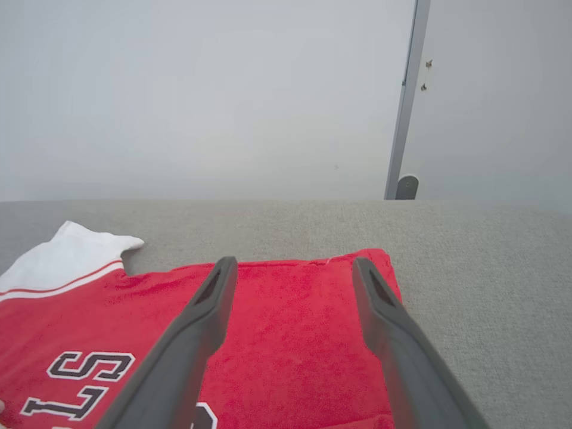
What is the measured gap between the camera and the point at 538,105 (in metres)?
0.503

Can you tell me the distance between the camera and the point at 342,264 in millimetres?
301

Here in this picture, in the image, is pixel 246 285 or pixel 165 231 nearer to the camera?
pixel 246 285

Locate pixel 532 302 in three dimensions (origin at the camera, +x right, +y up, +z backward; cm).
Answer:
(22.9, -8.2, -26.6)

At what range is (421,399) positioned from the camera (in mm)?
61

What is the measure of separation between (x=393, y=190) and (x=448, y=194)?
0.130 m

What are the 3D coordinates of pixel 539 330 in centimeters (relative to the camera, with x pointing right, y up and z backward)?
(21.8, -10.0, -24.5)

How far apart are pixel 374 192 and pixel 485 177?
23.2cm

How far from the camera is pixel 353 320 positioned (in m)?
0.257

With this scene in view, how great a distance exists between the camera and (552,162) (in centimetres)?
56.2

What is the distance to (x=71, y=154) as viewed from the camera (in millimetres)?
637

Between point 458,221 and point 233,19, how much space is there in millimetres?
428

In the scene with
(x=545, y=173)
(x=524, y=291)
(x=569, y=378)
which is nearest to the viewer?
(x=569, y=378)

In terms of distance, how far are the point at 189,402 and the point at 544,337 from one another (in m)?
0.301

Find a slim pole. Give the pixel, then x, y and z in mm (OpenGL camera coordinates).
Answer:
(404,120), at (211, 168, -519)

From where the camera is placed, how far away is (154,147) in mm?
603

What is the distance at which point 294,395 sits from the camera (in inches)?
8.58

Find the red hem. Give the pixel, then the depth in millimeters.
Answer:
(291, 264), 309 millimeters

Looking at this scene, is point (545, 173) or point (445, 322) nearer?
point (445, 322)
